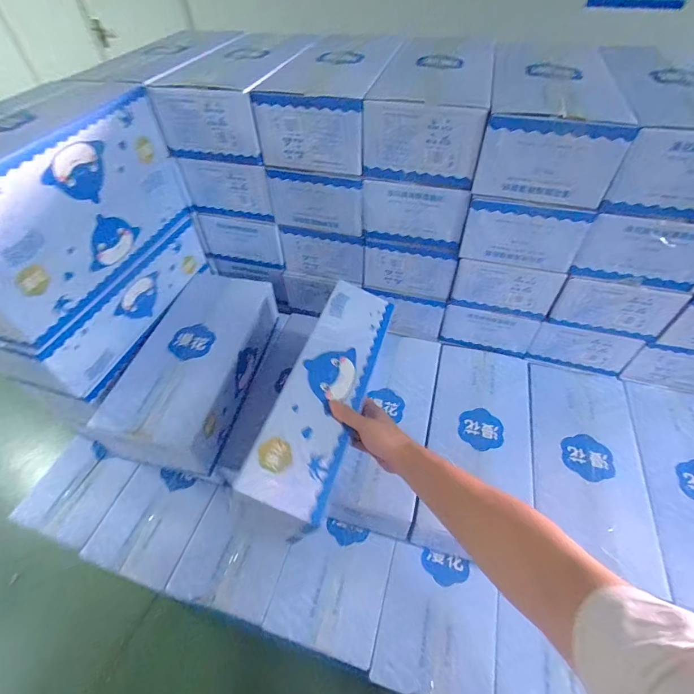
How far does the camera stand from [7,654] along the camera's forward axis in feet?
4.148

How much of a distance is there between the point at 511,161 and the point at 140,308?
2.303 feet

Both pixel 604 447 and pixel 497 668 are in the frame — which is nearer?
pixel 497 668

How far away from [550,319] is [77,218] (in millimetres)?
844

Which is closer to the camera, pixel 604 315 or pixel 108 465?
pixel 604 315

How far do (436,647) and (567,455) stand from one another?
399 millimetres

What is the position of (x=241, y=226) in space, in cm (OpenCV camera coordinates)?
(-23.1, -26.2, 81.2)

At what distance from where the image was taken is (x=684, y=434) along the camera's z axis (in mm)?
725

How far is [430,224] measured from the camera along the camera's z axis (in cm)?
67.8

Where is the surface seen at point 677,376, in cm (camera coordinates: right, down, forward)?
(67.3, 5.9, 76.0)

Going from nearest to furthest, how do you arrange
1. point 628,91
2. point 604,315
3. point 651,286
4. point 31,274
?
1. point 31,274
2. point 628,91
3. point 651,286
4. point 604,315

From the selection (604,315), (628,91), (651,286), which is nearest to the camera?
(628,91)

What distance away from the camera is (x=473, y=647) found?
60.2 cm

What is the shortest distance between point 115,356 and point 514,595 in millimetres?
718

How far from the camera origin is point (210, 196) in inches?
30.49

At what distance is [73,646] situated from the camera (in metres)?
1.305

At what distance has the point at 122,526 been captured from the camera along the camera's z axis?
72.6cm

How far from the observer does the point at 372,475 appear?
668 mm

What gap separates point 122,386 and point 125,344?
9.4 centimetres

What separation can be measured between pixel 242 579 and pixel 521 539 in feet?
1.683

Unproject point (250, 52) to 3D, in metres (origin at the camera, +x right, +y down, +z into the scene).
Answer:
(-0.193, -0.587, 0.743)

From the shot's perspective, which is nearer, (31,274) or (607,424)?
(31,274)

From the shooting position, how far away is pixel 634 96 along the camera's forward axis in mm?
558
